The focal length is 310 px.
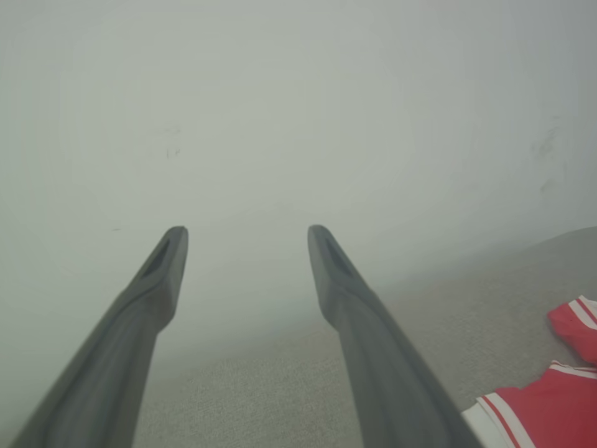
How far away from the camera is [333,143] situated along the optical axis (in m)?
0.494

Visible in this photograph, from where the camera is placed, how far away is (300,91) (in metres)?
0.451

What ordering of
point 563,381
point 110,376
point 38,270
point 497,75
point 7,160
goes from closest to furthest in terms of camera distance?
point 110,376 → point 563,381 → point 7,160 → point 38,270 → point 497,75

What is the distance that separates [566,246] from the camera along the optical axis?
1.802 ft

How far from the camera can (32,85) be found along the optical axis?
1.080ft

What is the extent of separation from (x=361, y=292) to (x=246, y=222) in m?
0.418

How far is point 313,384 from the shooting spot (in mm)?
330

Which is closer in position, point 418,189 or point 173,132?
point 173,132

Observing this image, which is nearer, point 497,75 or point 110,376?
point 110,376

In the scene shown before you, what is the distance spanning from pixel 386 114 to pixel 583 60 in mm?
447

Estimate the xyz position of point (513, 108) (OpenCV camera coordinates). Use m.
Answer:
(0.397, -0.215, 0.595)

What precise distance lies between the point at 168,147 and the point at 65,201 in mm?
163

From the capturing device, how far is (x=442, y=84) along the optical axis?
0.530 meters

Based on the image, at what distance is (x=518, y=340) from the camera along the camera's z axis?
0.358 metres

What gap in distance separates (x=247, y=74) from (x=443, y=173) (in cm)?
39.3

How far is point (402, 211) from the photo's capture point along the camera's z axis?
1.904ft

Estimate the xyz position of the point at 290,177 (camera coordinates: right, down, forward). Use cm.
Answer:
(-1.5, -7.6, 48.6)
